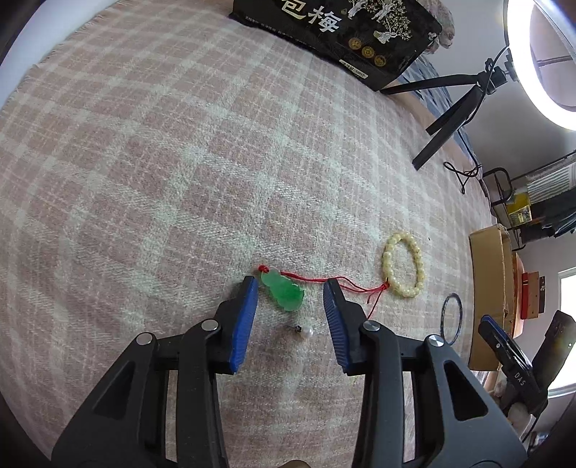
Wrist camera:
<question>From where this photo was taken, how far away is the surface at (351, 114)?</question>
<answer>That's 20.6 cm.</answer>
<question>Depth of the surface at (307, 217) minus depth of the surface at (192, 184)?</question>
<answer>Roughly 3.1 cm farther from the camera.</answer>
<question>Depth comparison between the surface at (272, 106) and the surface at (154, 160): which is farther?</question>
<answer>The surface at (272, 106), I'd say.</answer>
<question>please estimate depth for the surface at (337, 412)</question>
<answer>The surface at (337, 412) sits about 12.1 cm away.</answer>
